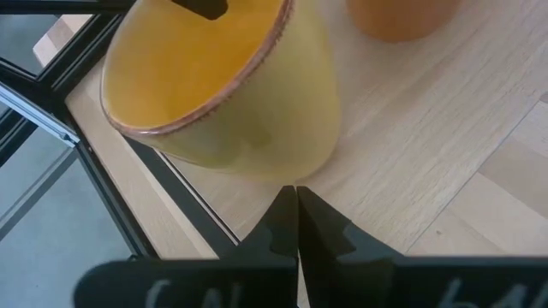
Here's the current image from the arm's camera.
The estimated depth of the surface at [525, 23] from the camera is 16.3 cm.
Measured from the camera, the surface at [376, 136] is 17.0 cm away.
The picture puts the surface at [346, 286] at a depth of 6.1 cm.
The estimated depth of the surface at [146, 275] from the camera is 3.4 cm.
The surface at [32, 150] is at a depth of 51.6 cm.
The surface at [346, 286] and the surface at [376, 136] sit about 12.5 cm from each other.
